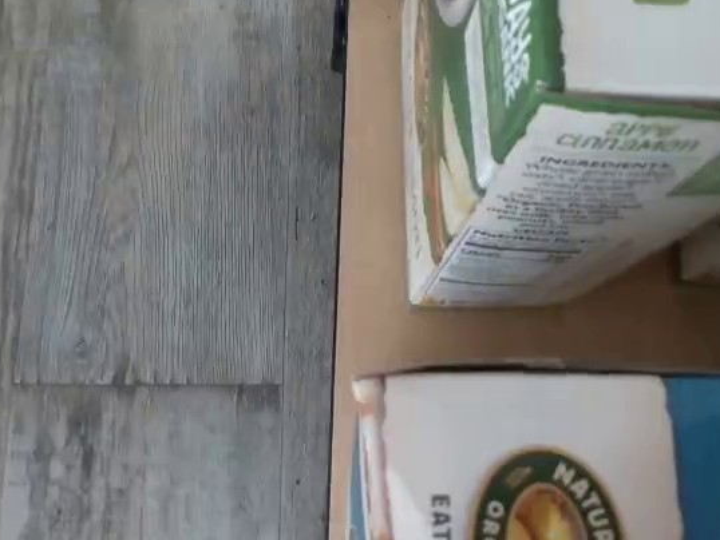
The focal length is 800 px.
Prompt: please estimate depth for the spot at pixel column 161, row 398
Response: Approximately 398mm

Prompt: closer to camera: the spot at pixel column 535, row 195 or the spot at pixel column 610, row 288?
Response: The spot at pixel column 535, row 195

Prompt: So how far away from us is the spot at pixel column 430, row 334 in this picture?
Response: Approximately 327mm

Prompt: Tell me the distance between the camera and the spot at pixel column 427, row 242.
Response: Approximately 261mm

Prompt: Where along the depth axis is the spot at pixel column 110, row 150, counting from the camera?
Response: Approximately 429mm

Prompt: Estimate how far from the lens the spot at pixel column 244, row 444 is.
Response: Approximately 394mm

